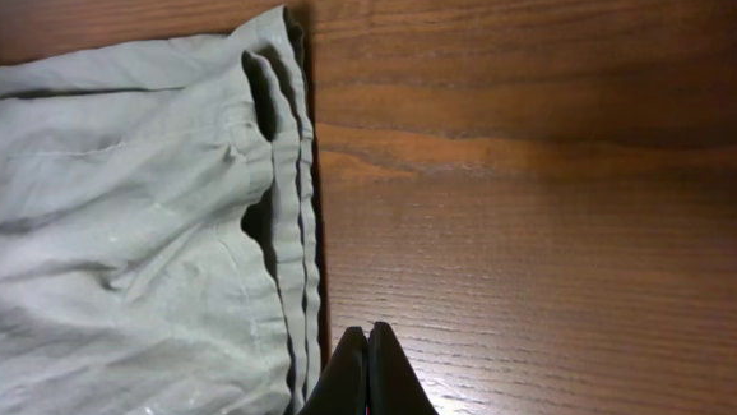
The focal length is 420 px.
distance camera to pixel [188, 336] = 25.9 cm.
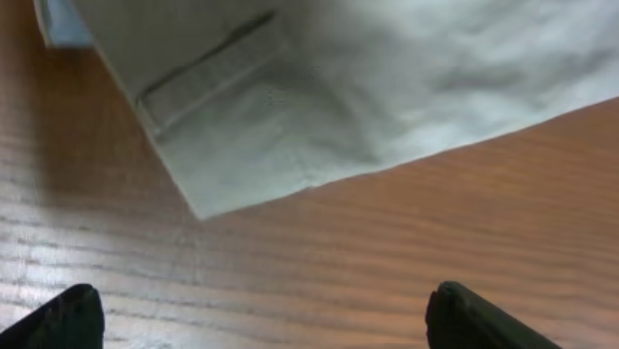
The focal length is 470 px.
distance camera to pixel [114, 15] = 14.3 cm.
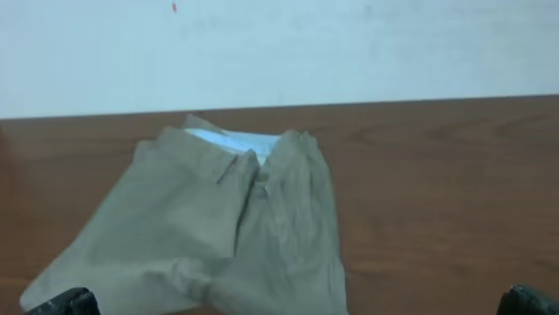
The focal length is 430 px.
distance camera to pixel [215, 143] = 51.9 cm.
